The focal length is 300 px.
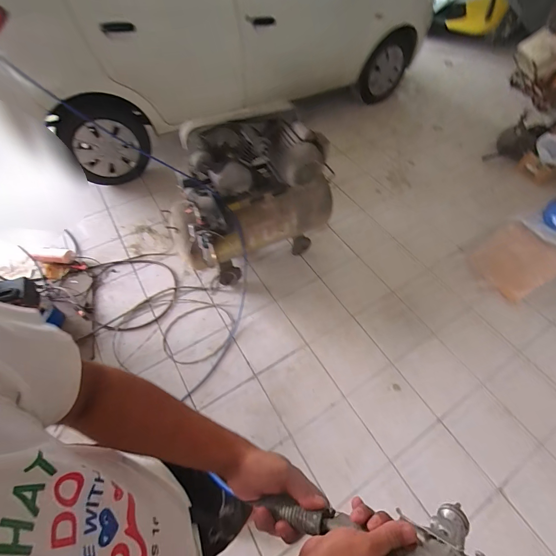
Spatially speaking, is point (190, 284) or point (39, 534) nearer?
point (39, 534)

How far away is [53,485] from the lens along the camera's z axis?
0.216 meters

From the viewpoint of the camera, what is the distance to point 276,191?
1404mm

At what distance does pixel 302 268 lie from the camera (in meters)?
1.709

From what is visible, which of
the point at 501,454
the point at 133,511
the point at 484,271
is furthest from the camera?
the point at 484,271

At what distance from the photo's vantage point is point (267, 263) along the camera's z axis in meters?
1.707

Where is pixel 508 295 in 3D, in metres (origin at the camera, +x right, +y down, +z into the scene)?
(1.211, 0.093, 1.571)

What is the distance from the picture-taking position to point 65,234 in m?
1.713

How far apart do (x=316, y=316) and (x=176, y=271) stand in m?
0.838

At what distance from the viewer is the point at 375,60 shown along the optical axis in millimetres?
2339

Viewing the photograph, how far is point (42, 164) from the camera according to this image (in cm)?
199.5

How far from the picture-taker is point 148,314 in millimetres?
1536

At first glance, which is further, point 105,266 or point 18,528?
point 105,266

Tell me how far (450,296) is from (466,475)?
0.842 metres

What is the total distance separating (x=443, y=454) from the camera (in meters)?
1.222

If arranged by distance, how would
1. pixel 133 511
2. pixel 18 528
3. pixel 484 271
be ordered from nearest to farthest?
1. pixel 18 528
2. pixel 133 511
3. pixel 484 271

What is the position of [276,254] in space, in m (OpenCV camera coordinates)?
(-0.010, -0.136, 1.722)

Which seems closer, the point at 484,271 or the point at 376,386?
the point at 376,386

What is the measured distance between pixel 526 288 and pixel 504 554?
1148 mm

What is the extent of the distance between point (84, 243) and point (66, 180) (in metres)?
0.506

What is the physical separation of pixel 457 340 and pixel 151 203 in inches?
77.40

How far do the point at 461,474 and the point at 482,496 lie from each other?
0.086m

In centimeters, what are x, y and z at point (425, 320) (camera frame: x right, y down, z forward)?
(78.1, 22.6, 158.6)
